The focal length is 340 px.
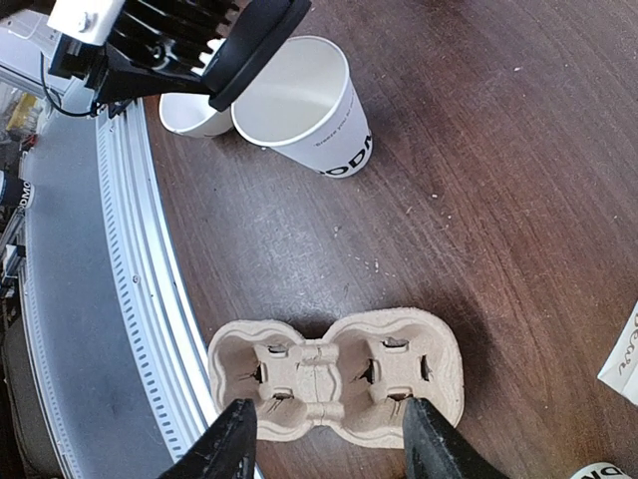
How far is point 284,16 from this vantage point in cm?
14.4

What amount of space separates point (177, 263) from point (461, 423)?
33.5cm

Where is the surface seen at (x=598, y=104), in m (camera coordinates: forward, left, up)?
(0.220, -0.250, 0.120)

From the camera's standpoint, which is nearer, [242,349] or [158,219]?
[242,349]

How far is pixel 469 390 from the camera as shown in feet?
0.77

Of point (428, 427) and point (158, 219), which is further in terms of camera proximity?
point (158, 219)

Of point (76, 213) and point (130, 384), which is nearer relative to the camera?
point (130, 384)

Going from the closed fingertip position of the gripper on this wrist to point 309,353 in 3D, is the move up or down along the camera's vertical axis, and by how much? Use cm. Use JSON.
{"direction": "down", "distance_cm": 3.7}

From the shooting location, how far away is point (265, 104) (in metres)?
0.23

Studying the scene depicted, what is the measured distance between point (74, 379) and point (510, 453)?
2.060ft

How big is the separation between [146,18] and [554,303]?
0.29m

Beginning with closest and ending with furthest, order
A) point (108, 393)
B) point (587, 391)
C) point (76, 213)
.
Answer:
point (587, 391)
point (108, 393)
point (76, 213)

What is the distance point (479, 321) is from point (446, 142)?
0.15 metres

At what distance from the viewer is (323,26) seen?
344 mm

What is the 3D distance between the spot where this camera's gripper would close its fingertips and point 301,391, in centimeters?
16.7

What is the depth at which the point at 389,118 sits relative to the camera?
297 millimetres

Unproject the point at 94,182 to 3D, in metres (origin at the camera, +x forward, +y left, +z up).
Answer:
(0.473, 0.385, 0.092)

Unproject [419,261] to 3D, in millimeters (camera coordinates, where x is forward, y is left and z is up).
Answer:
(268, -78, -20)

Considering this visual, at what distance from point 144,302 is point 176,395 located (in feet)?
0.40

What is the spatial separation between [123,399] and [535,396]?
0.49 m

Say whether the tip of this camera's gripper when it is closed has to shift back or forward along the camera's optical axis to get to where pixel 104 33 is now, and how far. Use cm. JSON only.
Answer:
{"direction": "back", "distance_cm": 2.3}

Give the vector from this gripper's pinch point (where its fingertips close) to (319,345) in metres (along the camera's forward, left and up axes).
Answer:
(0.158, 0.005, -0.028)

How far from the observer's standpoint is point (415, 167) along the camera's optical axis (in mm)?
281

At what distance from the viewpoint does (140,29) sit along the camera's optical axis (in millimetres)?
69

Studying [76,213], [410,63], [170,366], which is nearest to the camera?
[410,63]

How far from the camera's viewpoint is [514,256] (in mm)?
239

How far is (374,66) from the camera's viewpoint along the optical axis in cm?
31.1
